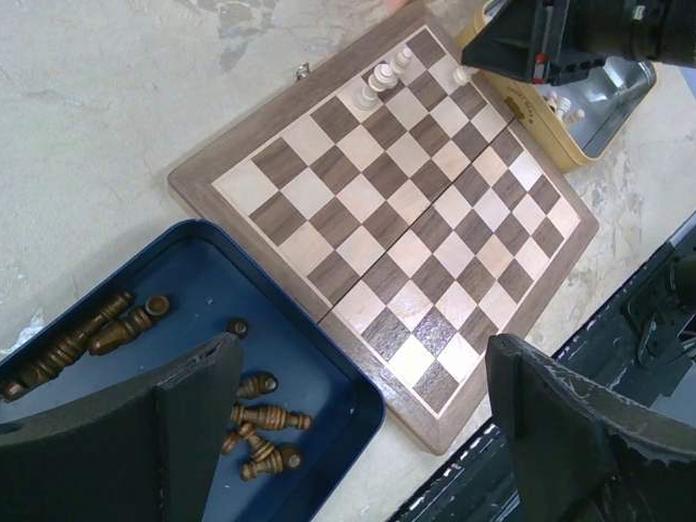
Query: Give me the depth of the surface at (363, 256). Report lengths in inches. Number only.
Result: 14.2
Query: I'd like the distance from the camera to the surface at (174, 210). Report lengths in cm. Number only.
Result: 34.7
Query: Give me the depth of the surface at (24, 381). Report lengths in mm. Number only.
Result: 284
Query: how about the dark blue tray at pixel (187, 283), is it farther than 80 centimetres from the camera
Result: no
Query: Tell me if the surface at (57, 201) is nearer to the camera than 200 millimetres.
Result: no
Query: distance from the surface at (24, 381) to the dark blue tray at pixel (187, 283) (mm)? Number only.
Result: 105
